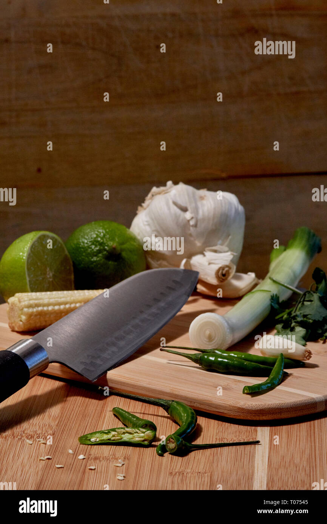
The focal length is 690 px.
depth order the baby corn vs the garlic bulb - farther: garlic bulb
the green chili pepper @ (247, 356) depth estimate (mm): 346
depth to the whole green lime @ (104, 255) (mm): 430
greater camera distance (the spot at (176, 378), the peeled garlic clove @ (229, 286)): peeled garlic clove @ (229, 286)
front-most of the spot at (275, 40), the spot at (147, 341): spot at (147, 341)
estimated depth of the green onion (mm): 398
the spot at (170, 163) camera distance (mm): 553
